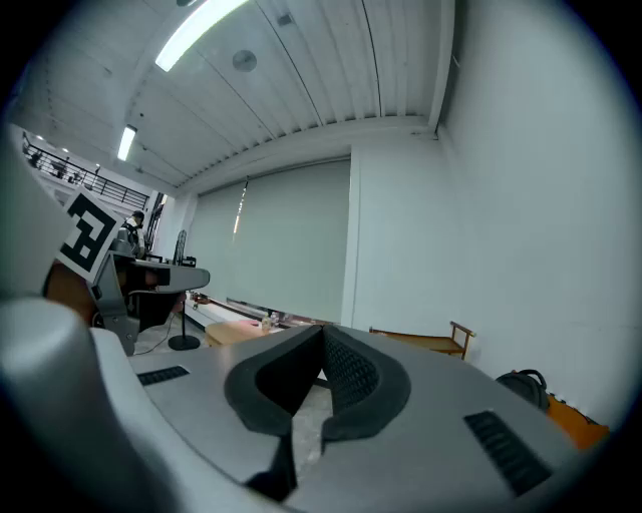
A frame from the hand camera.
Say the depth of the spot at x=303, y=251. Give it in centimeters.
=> It's roughly 173.5 centimeters from the lens.
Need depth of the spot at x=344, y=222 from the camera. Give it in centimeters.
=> It's 162.0 centimeters away.
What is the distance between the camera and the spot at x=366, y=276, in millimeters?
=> Depth: 1273 millimeters.
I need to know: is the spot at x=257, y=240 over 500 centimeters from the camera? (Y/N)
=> N
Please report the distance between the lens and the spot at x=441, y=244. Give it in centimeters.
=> Somewhere near 109.0 centimeters.
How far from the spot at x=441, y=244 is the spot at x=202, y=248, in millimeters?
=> About 3739 millimeters.
